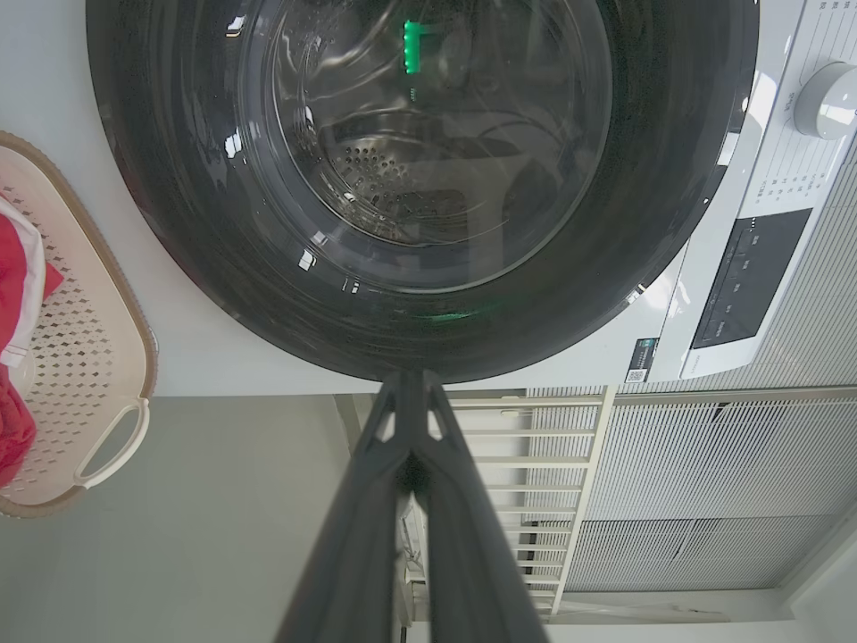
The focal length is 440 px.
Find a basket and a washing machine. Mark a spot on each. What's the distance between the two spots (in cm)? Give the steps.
Basket: pixel (86, 376), depth ≈ 50.0 cm
Washing machine: pixel (486, 190), depth ≈ 41.7 cm
Gap across the image ≈ 49.1 cm
Depth gap = 50.0 - 41.7 = 8.3 cm
Total distance = √(gap across the image² + depth gap²) = √(49.1² + 8.3²) = 49.8 cm
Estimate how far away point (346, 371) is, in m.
0.47
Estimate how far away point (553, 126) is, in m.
0.37
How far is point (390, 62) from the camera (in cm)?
37.9
